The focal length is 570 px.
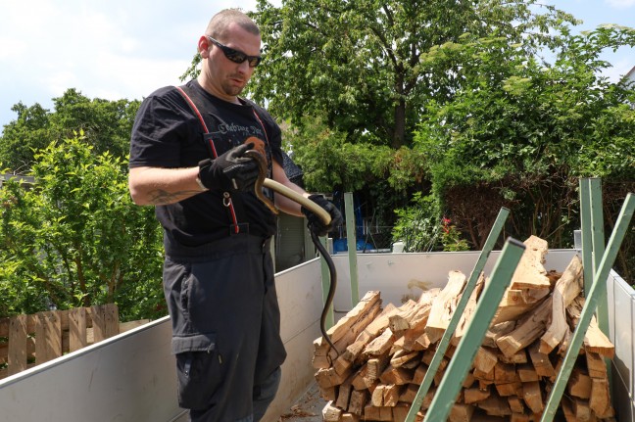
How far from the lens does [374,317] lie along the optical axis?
3750 mm

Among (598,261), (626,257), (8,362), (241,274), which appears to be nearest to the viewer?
(241,274)

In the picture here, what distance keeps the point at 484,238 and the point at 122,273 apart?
17.0ft

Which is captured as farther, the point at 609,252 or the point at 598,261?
the point at 598,261

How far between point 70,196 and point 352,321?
231cm

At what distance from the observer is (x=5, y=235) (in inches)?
160

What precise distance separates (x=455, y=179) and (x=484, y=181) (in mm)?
408

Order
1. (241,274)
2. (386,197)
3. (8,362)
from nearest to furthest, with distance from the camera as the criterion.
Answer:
(241,274), (8,362), (386,197)

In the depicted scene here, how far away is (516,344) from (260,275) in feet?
4.35

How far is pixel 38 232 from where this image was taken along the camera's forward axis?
4.06 metres

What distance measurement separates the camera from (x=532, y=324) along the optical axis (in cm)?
292

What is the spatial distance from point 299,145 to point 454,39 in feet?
15.9

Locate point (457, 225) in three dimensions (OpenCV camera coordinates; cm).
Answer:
(204, 21, 838)

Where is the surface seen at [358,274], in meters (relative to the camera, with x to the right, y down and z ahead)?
(0.30, 0.47, 4.25)

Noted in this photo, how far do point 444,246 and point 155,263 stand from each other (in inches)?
190

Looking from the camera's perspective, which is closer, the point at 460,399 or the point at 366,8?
the point at 460,399

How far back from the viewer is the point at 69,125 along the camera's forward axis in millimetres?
33531

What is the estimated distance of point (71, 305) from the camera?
4.27 meters

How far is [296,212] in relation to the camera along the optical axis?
8.22 feet

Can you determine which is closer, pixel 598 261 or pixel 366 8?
pixel 598 261

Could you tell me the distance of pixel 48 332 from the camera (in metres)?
3.51

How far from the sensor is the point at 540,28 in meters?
16.0

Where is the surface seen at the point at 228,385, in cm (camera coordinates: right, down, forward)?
(-30, 59, 195)
